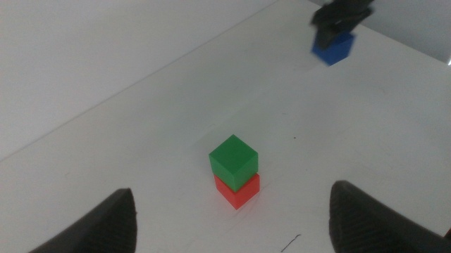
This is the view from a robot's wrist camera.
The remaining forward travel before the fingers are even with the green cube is 30.5cm.
